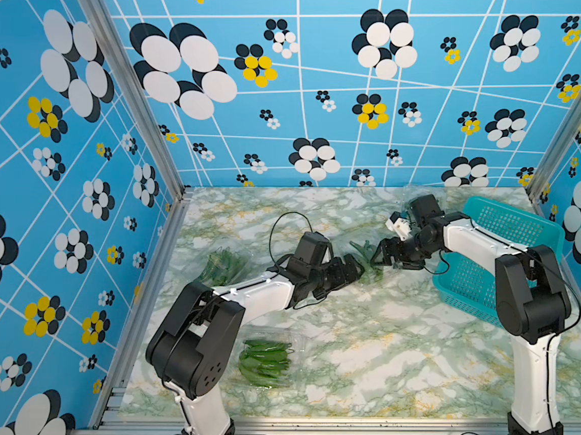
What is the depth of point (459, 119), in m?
1.076
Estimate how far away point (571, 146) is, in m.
1.071
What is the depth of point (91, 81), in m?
0.825
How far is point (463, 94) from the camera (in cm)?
100.5
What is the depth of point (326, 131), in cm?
110.2
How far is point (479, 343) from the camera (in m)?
0.903
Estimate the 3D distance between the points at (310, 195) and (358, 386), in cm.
60.8
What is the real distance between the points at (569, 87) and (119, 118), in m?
1.170
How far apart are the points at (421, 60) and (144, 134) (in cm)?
77.9
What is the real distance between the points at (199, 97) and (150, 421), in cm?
79.7
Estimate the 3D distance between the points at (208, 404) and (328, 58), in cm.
80.2
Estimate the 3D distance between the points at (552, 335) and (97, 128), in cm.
101.4
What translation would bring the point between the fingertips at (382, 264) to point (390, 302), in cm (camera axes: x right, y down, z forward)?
2.0, 9.7, -2.0
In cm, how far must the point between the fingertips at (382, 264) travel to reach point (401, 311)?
12.9
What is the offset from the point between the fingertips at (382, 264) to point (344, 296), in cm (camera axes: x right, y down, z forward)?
-10.0, 8.4, -0.5
